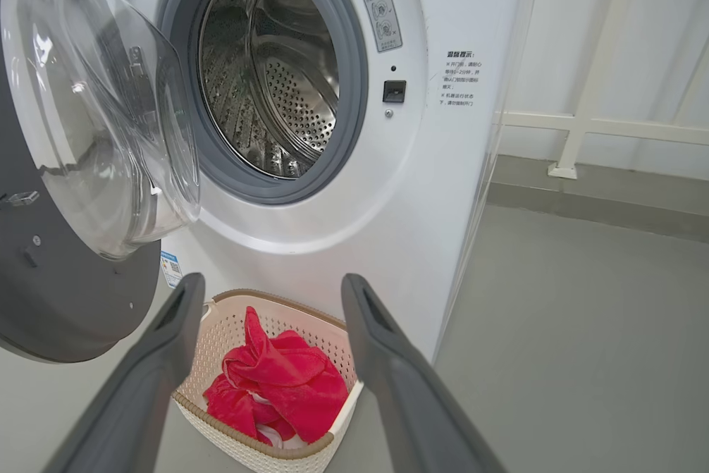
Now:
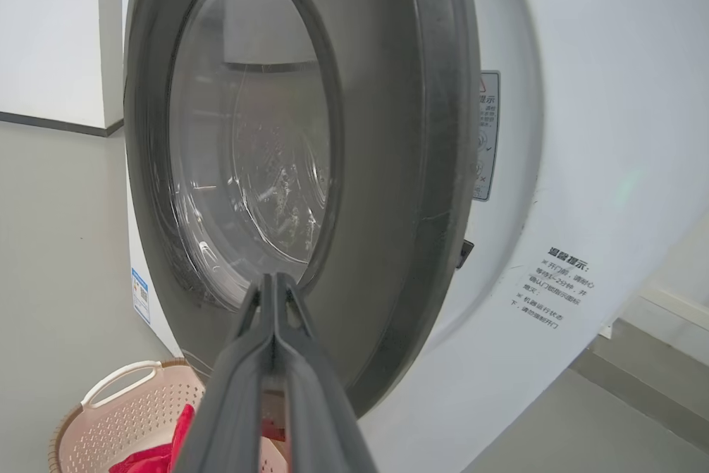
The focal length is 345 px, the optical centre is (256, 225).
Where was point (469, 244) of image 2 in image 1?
[403, 82]
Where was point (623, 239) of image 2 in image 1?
[482, 23]
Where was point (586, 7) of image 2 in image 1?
out of view
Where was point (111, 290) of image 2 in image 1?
hidden
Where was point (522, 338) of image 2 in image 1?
[455, 122]
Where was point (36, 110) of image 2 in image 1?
hidden
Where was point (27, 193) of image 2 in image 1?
hidden
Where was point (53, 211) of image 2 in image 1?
hidden
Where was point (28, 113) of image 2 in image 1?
hidden
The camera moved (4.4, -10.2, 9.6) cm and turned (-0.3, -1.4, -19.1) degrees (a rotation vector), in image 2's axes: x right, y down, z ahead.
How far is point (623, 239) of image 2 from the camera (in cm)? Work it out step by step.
Same point in image 1: (482, 23)
Lens distortion: too large to triangulate
Estimated depth ≈ 16.7 cm
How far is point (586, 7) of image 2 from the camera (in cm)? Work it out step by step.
Same point in image 1: out of view, so can't triangulate
Estimated depth ≈ 16.0 cm
